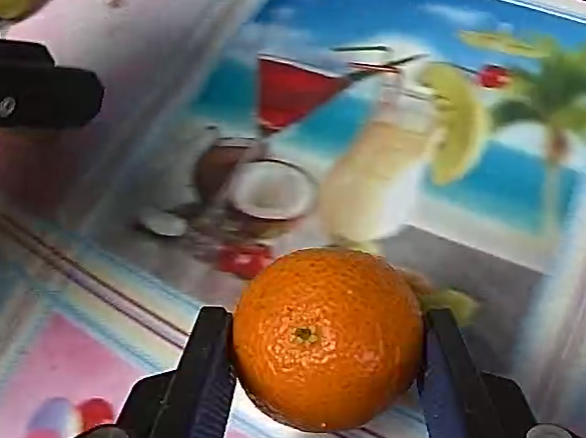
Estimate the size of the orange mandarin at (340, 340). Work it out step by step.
Actual size ≈ 3.5 cm
Endpoints: (232, 340), (423, 340)
Size in pixels = 423 - 232 = 191 px
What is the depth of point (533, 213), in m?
0.156
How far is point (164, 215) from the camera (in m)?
0.181
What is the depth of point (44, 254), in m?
0.184
